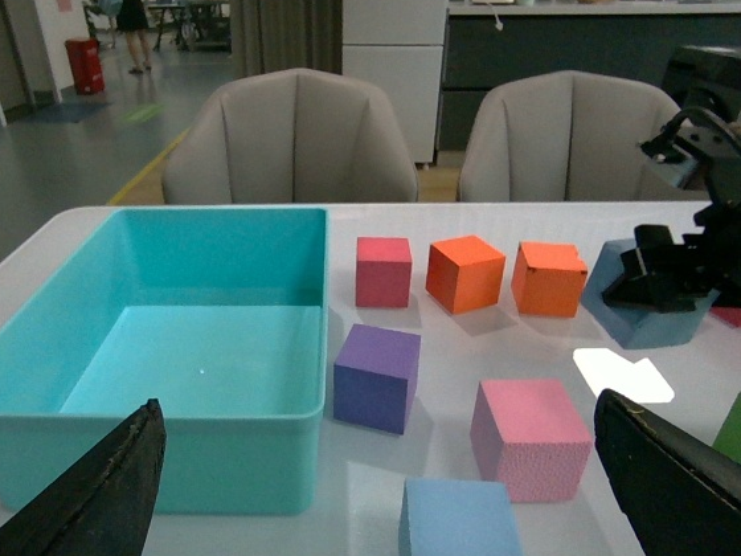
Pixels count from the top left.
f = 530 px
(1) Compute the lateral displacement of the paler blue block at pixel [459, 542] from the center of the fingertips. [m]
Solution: Right by 0.068 metres
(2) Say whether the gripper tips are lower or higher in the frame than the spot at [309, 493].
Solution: Higher
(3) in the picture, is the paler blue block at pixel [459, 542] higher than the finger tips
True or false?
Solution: False
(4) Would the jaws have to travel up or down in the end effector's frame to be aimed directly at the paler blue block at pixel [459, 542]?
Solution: Down
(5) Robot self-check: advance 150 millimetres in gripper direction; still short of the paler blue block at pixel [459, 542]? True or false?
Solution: False
